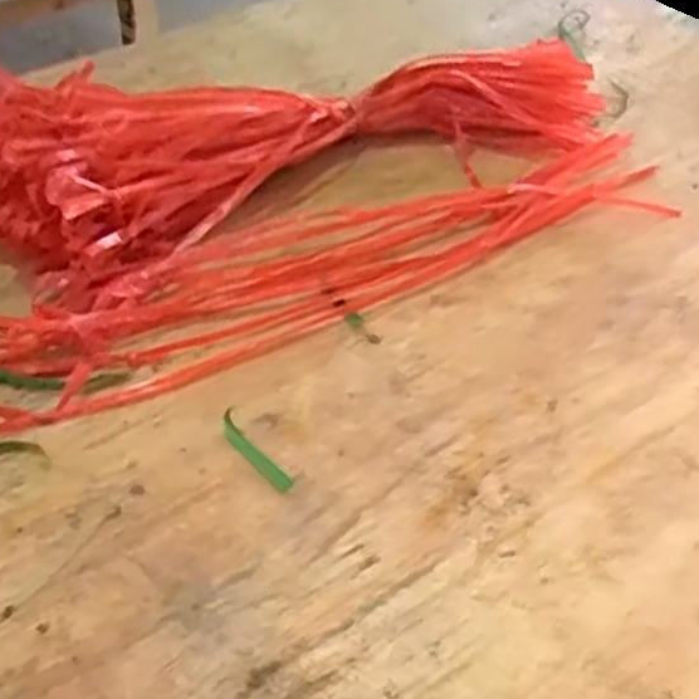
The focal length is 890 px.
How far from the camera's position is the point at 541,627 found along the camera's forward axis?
1.005 feet

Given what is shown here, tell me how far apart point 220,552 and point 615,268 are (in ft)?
0.789

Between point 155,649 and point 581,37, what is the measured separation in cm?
49.3

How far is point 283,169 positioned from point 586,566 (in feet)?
0.820

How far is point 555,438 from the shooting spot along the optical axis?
1.200 feet

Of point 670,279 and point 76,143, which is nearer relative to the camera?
point 76,143

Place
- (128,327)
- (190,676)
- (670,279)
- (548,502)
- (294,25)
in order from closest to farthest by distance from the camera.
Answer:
(190,676) → (548,502) → (128,327) → (670,279) → (294,25)

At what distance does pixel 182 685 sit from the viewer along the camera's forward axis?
0.943 feet

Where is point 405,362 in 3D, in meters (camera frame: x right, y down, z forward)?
(0.024, 0.006, 0.388)

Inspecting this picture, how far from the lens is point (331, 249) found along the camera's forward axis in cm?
43.0

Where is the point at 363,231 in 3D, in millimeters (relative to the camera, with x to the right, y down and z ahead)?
(7, -58, 441)

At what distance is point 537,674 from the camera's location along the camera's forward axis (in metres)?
0.295

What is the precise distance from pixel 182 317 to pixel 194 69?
0.234m

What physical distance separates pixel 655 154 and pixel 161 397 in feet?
1.050

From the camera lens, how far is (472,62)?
505 mm

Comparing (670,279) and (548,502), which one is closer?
(548,502)

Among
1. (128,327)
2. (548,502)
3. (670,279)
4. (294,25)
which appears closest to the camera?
(548,502)

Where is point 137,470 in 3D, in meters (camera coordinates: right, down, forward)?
(-0.082, 0.047, 0.343)

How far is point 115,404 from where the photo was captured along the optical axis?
0.363 metres

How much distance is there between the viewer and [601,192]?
1.554 ft

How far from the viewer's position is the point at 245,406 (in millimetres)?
364

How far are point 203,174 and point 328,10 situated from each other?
0.771ft

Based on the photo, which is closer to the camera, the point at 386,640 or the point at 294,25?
the point at 386,640
